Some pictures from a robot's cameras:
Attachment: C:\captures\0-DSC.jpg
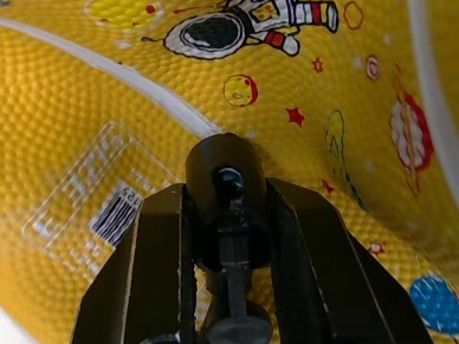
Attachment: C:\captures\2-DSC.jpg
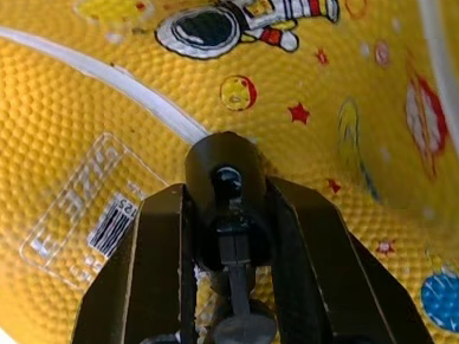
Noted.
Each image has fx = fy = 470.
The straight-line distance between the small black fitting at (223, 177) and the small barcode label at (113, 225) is 3 cm.
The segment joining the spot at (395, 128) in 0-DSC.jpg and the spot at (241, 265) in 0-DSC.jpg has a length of 4 cm.
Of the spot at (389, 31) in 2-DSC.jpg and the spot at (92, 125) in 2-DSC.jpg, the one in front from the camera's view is the spot at (389, 31) in 2-DSC.jpg.
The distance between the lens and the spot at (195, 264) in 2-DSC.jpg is 9 cm.
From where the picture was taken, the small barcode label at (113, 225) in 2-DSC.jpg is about 10 cm away.
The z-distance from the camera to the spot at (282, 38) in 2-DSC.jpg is 9 cm.
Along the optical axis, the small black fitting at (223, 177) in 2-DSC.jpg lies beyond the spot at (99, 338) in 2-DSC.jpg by 3 cm.
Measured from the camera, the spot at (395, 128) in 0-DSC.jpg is 7 cm away.
